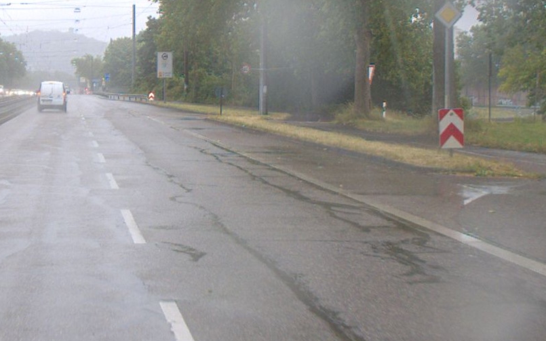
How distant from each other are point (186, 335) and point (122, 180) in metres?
11.5

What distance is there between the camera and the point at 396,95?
25.4 meters

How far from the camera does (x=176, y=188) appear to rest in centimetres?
1709

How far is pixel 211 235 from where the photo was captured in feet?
38.1

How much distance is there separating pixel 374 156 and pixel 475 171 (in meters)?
4.58

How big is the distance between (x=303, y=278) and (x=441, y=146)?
13.7m

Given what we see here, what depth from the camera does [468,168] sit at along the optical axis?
21.1 metres

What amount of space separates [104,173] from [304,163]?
4978mm

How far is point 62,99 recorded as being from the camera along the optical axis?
6353 cm

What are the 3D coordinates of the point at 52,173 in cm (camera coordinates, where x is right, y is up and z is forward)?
(-397, -6, 1959)

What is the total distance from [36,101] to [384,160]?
139 ft

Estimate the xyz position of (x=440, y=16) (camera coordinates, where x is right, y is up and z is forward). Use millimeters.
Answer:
(3348, 2969, 22475)

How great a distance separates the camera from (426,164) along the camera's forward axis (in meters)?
22.3

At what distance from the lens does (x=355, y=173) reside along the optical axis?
67.1 ft

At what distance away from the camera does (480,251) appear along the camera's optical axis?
1108cm

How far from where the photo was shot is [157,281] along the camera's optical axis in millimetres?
9011

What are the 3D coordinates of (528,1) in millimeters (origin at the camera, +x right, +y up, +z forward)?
(8000, 5104, 35505)
